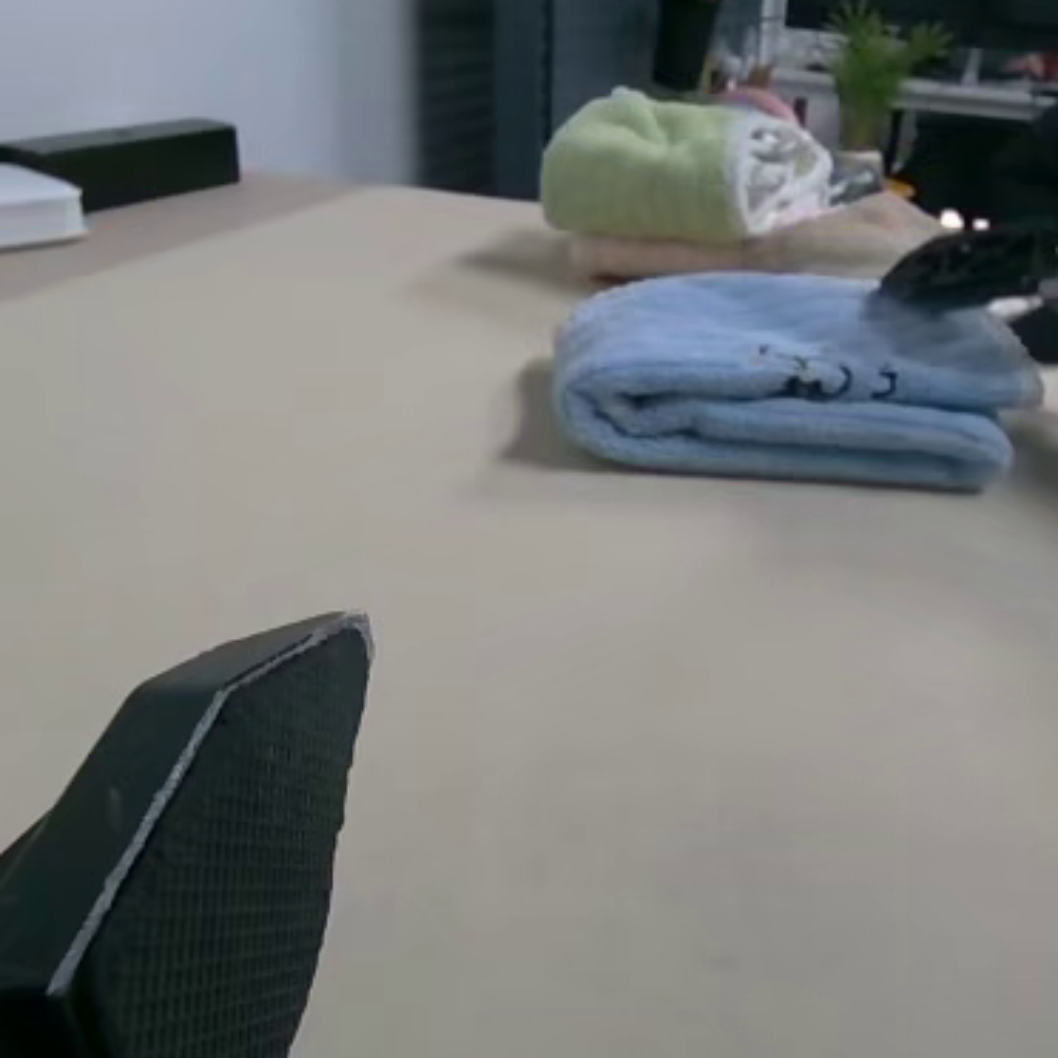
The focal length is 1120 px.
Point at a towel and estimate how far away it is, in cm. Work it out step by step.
Pixel: (743, 376)
Edges: (555, 362), (1040, 394)
Apparent size = sqrt((1040 - 555)^2 + (394 - 362)^2) = 486 px
Real size: about 17.1 cm
Depth = focal length * real size / apparent size = 1120 * 17.1 / 486 = 39.4 cm
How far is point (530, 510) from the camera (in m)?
0.342
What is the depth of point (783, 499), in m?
0.362
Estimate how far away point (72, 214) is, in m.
0.620
